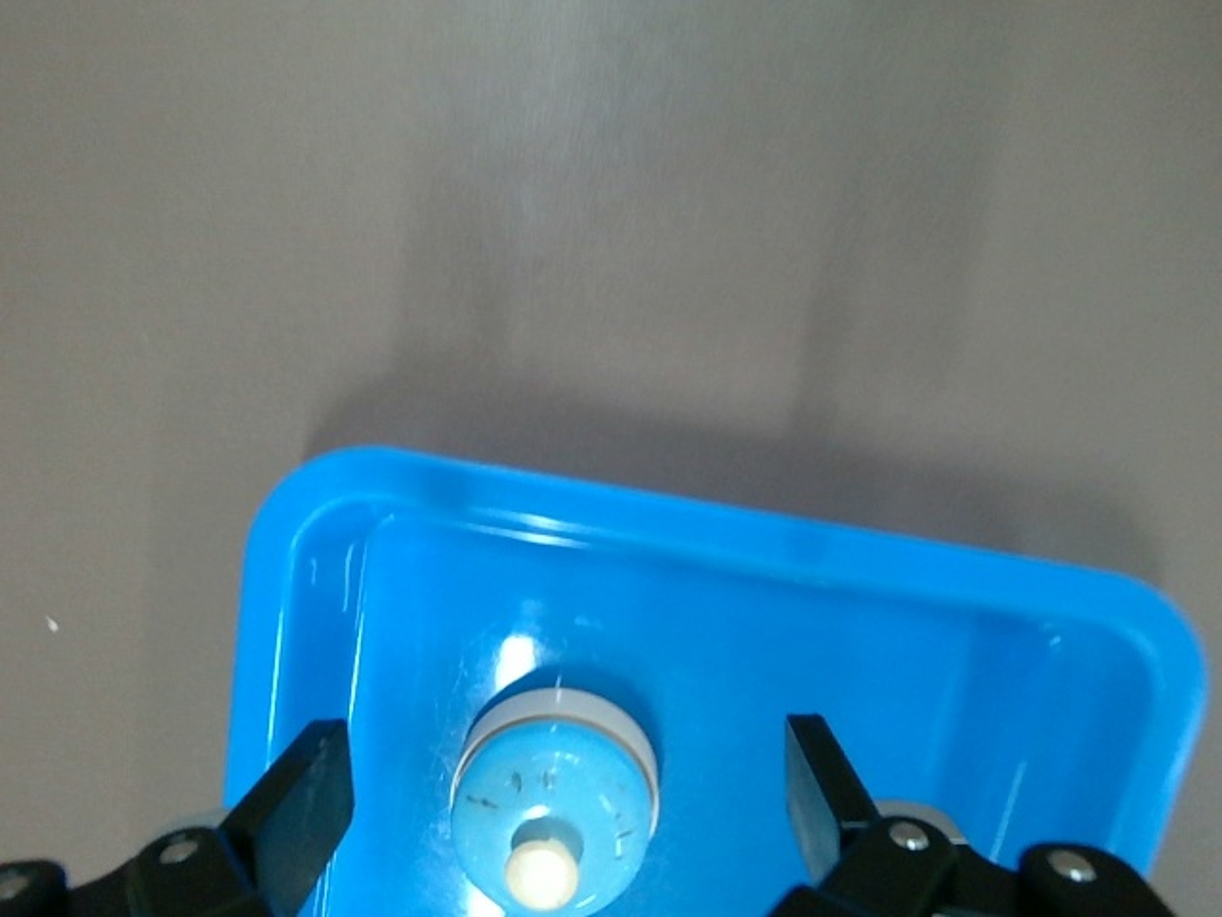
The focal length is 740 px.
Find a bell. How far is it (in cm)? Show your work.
Position in the image: (552, 810)
Edges: (451, 799), (659, 799)
Span in pixels = 659 − 451 = 208 px
True span ≈ 6.1 cm
Depth = focal length × true span ÷ span in pixels = 740 × 6.1 ÷ 208 = 21.7 cm
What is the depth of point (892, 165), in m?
0.206
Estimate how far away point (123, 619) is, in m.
0.233
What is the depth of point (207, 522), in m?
0.227
